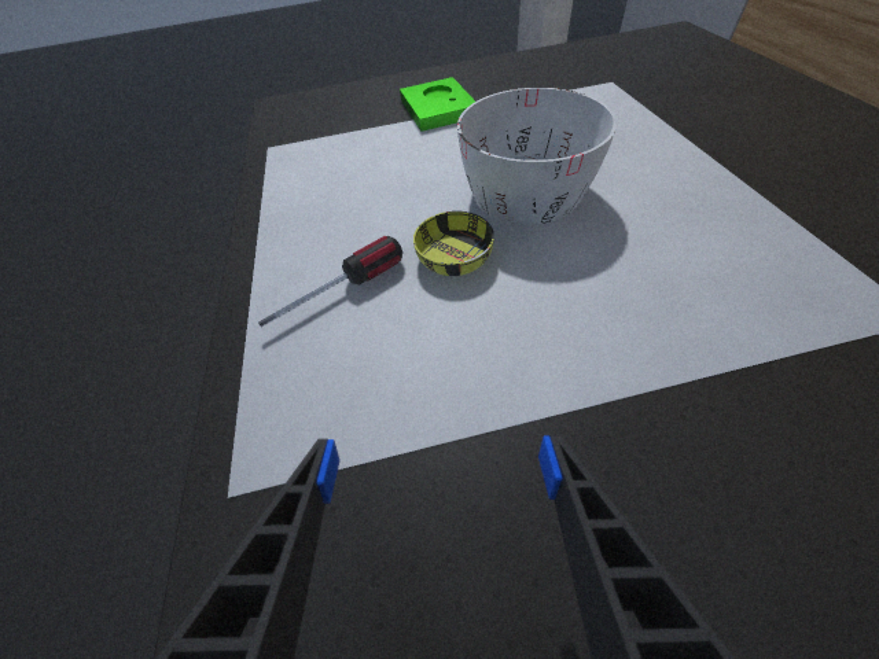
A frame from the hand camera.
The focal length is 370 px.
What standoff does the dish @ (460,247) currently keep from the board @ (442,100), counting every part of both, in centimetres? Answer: 16.2
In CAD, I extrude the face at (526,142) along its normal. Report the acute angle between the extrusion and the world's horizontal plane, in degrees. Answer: 15
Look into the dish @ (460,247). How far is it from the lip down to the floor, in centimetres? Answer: 1.3
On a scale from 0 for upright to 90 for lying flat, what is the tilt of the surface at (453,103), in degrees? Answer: 89
